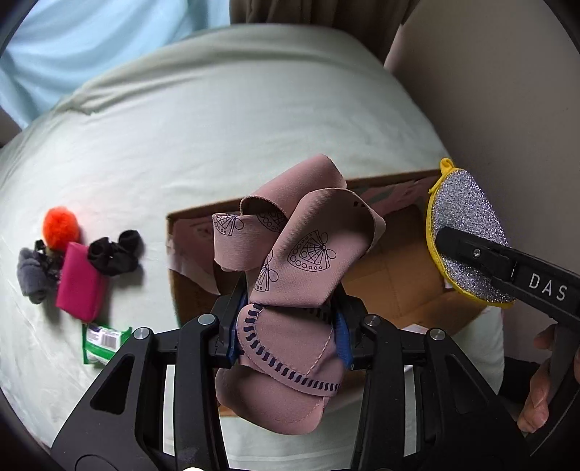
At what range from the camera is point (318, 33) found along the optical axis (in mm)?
407

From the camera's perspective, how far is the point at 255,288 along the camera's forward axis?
3.53 inches

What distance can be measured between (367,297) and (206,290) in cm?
18.1

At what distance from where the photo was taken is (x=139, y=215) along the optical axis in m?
0.267

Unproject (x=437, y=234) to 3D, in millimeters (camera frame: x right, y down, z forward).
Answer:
(96, 7, 123)

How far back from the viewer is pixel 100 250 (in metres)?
0.211

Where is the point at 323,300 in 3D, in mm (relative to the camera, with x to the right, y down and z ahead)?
(13, 31, 86)

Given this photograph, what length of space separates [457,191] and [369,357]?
0.409 ft

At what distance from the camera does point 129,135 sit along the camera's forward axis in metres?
0.307

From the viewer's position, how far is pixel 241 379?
0.075 meters

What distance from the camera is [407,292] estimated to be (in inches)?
9.88

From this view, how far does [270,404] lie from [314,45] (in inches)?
23.53

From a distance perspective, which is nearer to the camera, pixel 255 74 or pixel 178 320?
pixel 178 320

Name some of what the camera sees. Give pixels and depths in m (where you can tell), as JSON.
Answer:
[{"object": "open cardboard box", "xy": [398, 289], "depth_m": 0.252}, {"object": "pale bed sheet", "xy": [217, 127], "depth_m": 0.322}, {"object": "pink cloth", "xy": [290, 289], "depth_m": 0.086}, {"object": "green packet", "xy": [103, 338]}, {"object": "orange pom-pom", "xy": [60, 227]}, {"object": "black sock", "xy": [114, 254], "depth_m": 0.220}]

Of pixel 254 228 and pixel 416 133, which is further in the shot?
pixel 416 133

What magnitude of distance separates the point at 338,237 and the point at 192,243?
15.4 cm

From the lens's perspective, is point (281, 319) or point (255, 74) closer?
point (281, 319)

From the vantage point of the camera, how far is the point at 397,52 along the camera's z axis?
51.6 centimetres
